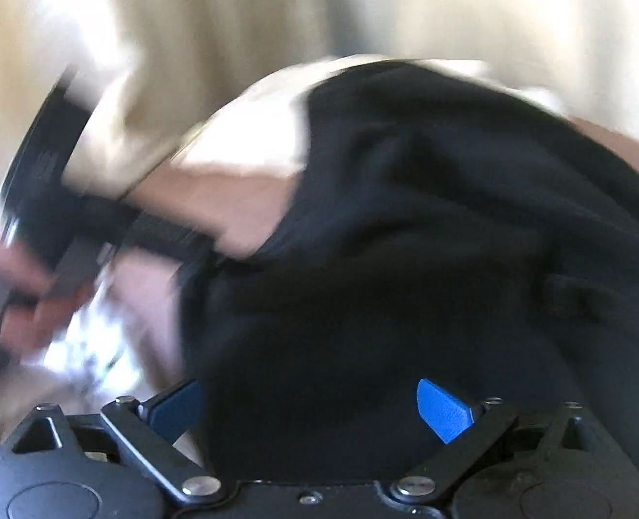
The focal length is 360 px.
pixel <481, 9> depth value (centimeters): 55.3
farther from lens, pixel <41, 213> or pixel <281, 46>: pixel <281, 46>
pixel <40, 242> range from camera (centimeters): 17.4
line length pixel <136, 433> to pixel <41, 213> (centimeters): 17.4
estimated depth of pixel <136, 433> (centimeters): 7.0
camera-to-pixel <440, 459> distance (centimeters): 6.2
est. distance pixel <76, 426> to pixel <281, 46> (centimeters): 109.6
